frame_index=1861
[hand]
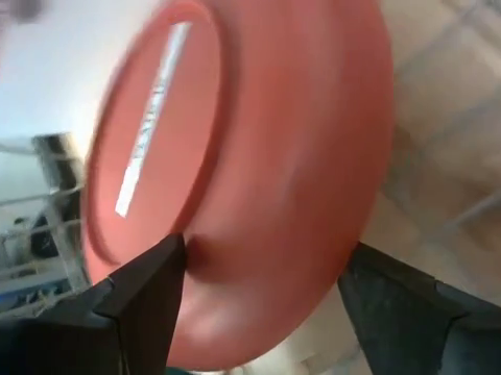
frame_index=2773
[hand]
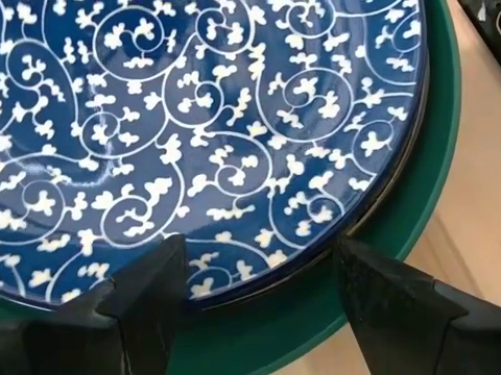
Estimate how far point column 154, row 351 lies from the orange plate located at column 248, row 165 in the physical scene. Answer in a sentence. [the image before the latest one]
The estimated distance from point column 154, row 351 to the orange plate located at column 248, row 165 is 5.3 centimetres.
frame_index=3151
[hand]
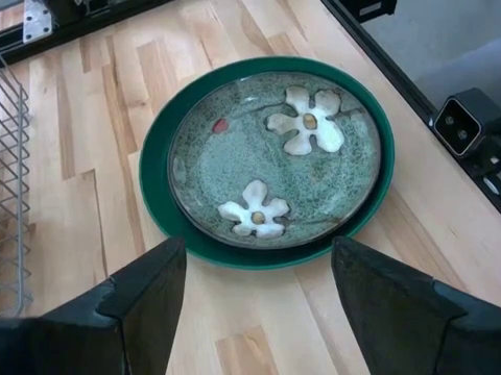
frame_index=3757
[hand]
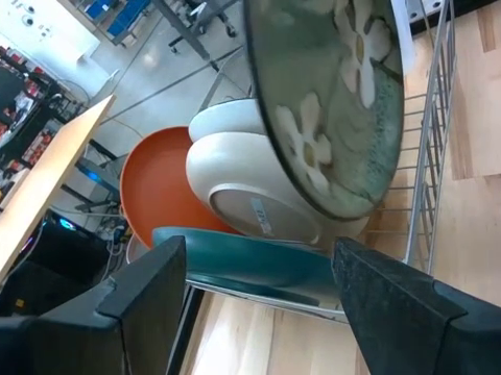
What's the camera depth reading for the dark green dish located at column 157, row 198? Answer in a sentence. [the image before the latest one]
The range from the camera to the dark green dish located at column 157, row 198 is 32.4 centimetres.
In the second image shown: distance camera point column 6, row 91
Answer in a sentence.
Relative to the camera, point column 6, row 91 sits at a depth of 11.8 centimetres.
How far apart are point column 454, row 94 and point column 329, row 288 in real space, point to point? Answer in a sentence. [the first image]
The real-world distance between point column 454, row 94 and point column 329, row 288 is approximately 9.6 centimetres.
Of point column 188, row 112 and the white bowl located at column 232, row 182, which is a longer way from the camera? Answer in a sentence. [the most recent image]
Comparing the white bowl located at column 232, row 182 and point column 188, row 112, the more distant object is point column 188, row 112.
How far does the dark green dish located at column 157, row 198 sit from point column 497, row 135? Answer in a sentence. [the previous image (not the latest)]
The distance separating point column 497, row 135 and the dark green dish located at column 157, row 198 is roughly 30.7 centimetres.
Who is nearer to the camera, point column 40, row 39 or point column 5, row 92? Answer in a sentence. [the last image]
Looking at point column 40, row 39 and point column 5, row 92, what sits nearer the lens is point column 5, row 92.
